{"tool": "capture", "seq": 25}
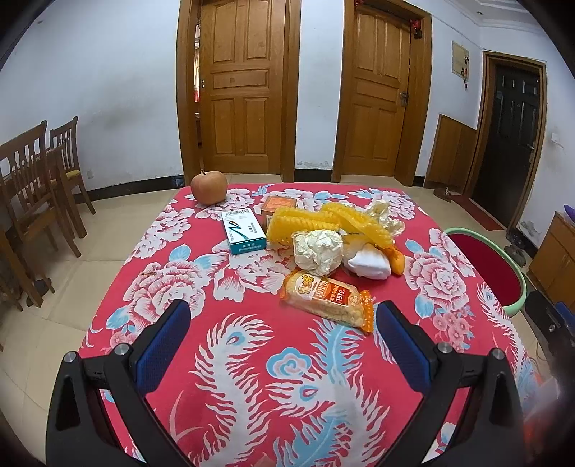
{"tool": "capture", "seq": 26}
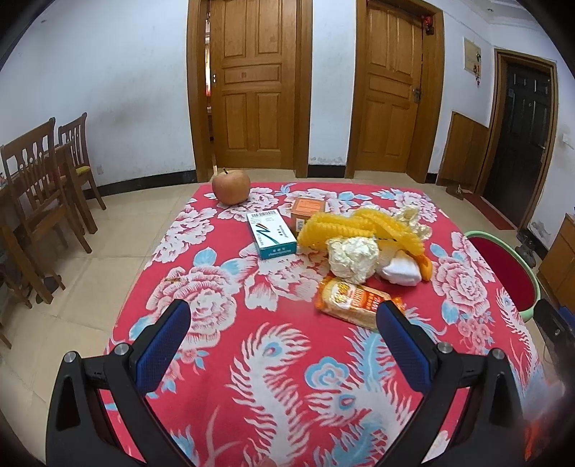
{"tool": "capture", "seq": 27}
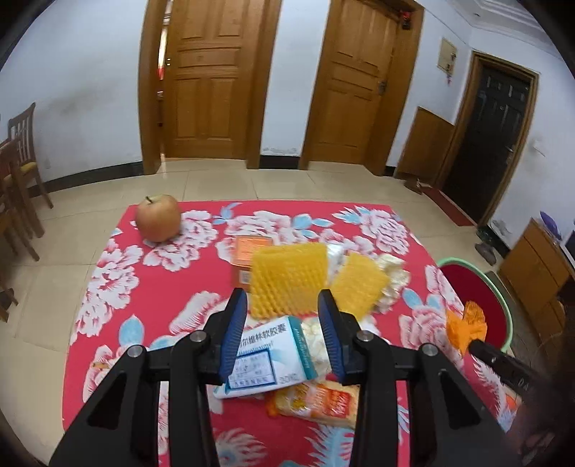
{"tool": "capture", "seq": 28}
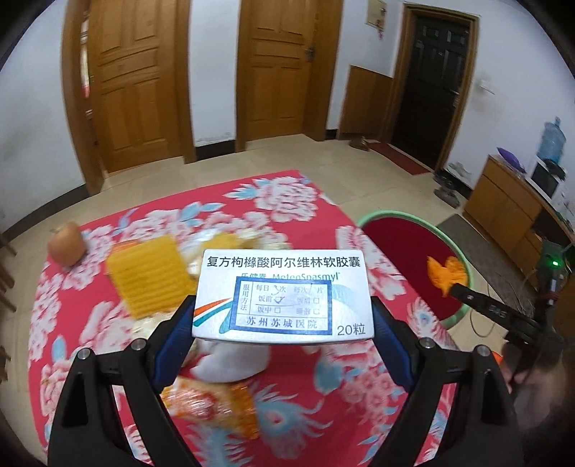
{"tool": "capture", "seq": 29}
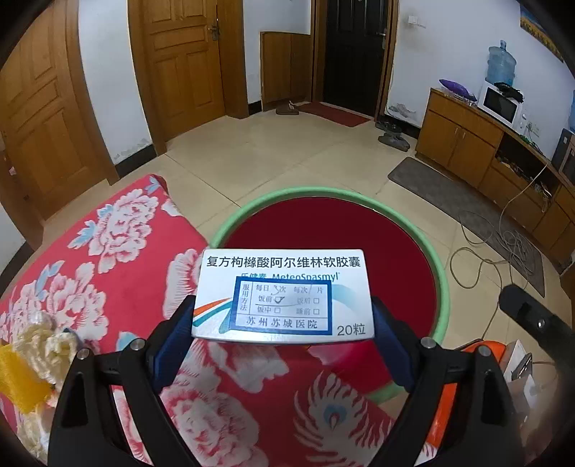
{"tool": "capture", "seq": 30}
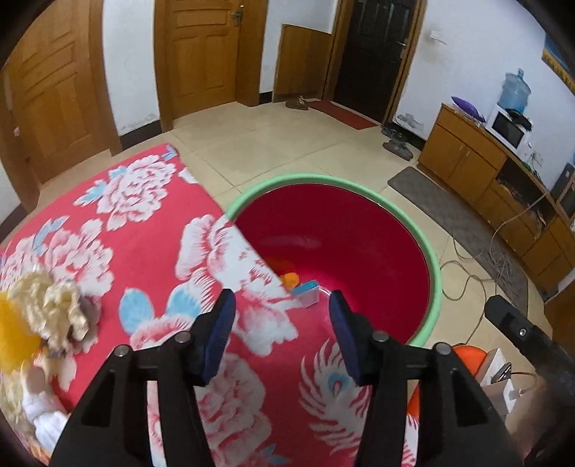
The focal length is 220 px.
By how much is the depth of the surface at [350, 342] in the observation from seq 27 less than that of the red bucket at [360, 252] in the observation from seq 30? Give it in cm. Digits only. 26.0
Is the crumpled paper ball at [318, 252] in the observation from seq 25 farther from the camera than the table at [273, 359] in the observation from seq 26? yes
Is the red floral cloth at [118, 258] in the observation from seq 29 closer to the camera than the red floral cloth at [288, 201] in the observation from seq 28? yes
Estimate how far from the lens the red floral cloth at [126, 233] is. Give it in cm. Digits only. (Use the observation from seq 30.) 17.8
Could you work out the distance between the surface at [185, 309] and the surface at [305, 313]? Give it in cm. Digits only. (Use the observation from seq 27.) 13.3
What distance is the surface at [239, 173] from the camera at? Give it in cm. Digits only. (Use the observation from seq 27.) 170.1
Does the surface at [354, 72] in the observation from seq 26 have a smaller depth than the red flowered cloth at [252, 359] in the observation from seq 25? no
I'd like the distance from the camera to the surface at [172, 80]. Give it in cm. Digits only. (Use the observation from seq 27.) 133.0
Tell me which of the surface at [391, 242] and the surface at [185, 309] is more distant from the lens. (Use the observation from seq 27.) surface at [391, 242]
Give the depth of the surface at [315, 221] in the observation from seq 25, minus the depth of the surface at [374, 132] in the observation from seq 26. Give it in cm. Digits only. -167.5
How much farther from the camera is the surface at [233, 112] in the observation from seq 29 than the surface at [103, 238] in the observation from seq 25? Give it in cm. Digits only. 71.1
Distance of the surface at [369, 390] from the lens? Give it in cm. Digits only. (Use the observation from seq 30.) 11.9
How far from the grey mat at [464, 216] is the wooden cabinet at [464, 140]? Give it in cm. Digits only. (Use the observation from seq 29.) 54.9
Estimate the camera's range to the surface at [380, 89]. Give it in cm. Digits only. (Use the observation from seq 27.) 175.0
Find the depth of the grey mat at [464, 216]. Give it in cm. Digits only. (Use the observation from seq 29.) 102.1
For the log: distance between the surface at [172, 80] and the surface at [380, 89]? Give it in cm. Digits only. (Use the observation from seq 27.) 199.7
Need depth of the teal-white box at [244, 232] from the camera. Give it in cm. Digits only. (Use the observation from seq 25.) 29.9
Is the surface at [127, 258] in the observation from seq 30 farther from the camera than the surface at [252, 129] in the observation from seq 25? no
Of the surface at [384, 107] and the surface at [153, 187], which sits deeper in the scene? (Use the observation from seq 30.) surface at [384, 107]
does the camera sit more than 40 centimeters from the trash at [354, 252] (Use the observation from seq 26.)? no
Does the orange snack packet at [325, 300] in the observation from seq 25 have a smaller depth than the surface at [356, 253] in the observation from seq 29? no
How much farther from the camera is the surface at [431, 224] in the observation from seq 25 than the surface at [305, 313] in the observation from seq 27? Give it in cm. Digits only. 14.6
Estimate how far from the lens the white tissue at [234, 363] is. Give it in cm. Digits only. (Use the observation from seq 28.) 15.3
